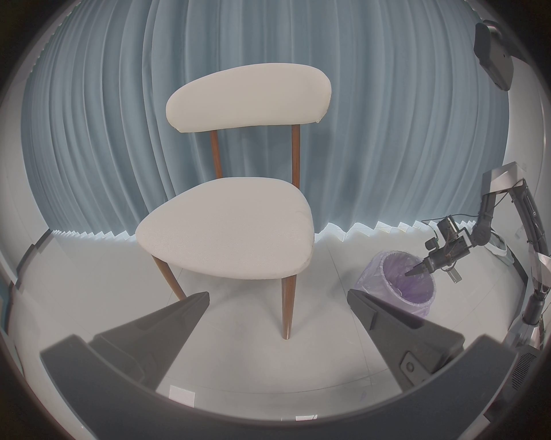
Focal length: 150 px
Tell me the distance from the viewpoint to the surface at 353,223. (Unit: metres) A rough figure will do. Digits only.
0.87

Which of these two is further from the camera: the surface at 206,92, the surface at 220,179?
surface at 220,179

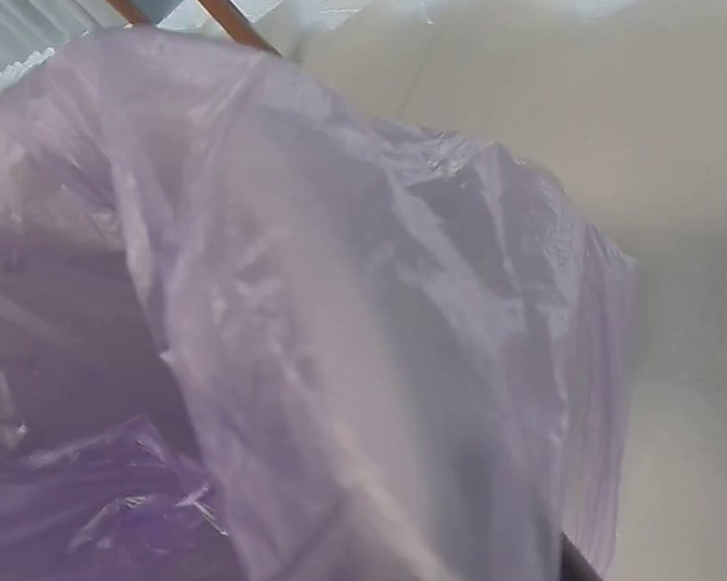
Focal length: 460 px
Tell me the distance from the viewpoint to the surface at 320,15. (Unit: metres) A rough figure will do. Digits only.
0.54

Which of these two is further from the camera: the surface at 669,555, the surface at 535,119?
surface at 535,119

